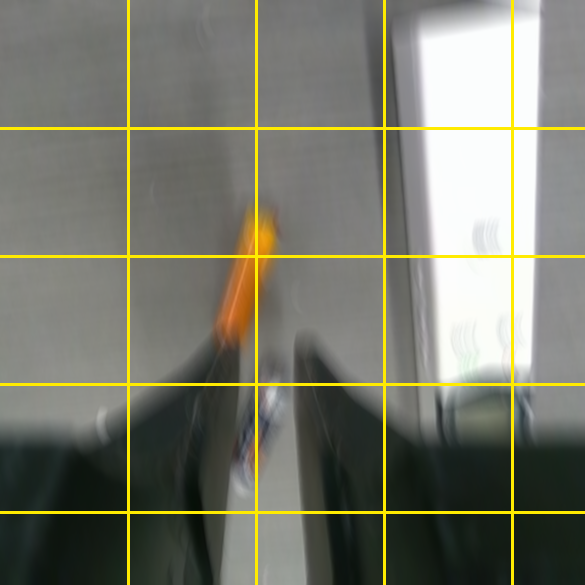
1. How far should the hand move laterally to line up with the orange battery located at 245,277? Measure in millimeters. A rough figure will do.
left: 6
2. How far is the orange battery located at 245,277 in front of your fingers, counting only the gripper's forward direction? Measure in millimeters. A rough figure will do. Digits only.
21
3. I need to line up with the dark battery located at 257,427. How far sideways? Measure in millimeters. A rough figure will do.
left: 3
